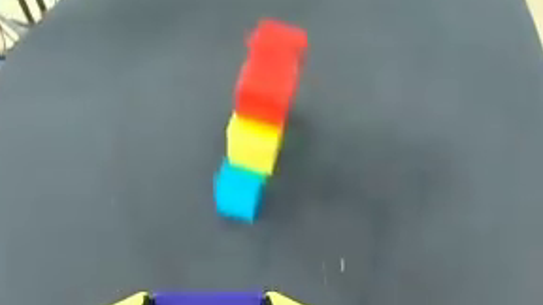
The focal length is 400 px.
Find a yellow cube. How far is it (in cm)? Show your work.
Position in the image: (253, 144)
Edges: (227, 138), (278, 152)
Span in the image = √((278 − 227)² + (152 − 138)²) = 53 px
Actual span ≈ 3.3 cm
Depth = focal length × actual span ÷ span in the image = 400 × 3.3 ÷ 53 = 24.9 cm
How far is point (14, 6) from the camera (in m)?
1.986
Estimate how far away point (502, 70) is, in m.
0.376
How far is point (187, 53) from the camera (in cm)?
42.0
